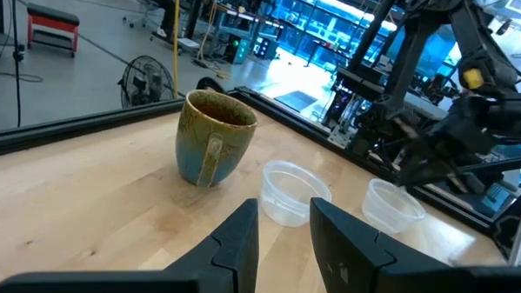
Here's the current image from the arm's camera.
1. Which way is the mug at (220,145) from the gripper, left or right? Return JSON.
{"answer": "left"}
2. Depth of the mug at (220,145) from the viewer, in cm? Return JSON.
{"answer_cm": 31.7}
